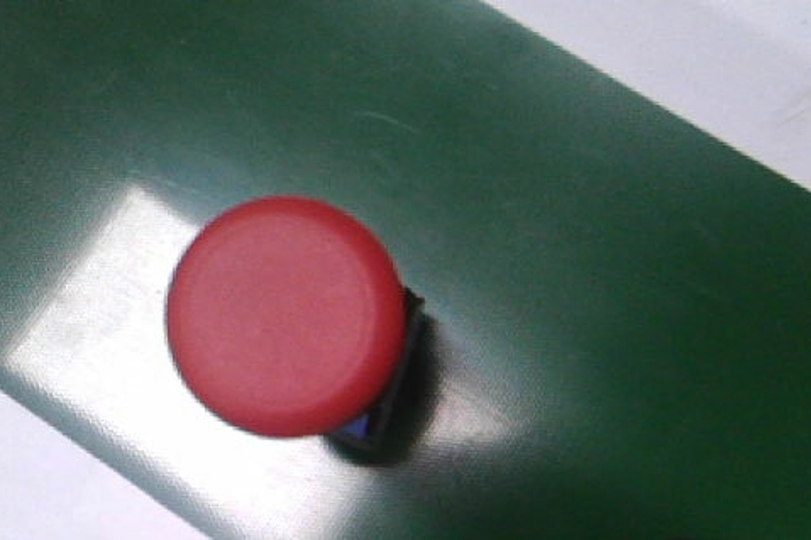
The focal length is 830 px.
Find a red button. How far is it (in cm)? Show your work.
Pixel: (286, 297)
Edge pixels: (285, 197), (285, 435)
Apparent size = 435 − 197 = 238 px
True size ≈ 3.5 cm
Distance = focal length × true size / apparent size = 830 × 3.5 / 238 = 12.2 cm
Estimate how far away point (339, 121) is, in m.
0.210
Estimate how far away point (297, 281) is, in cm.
12.1
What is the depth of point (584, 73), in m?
0.205
